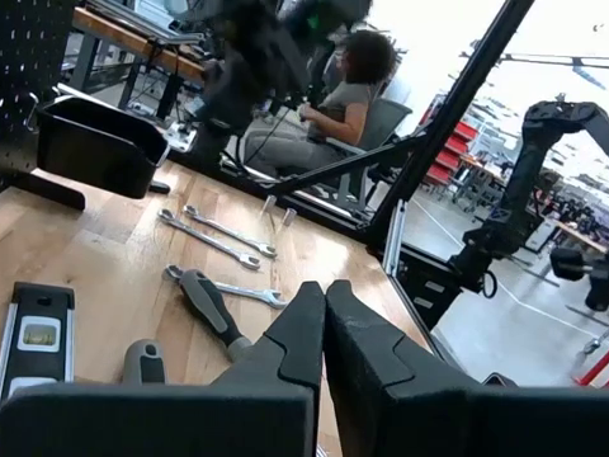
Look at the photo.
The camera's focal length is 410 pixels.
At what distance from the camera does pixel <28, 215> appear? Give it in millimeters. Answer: 387
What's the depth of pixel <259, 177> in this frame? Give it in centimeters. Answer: 80.2
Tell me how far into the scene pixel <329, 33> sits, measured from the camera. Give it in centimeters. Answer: 45.2
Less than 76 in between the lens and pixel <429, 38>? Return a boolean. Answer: false
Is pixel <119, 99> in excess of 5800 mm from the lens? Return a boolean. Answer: false
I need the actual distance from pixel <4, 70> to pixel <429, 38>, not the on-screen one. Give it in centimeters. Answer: 425.7
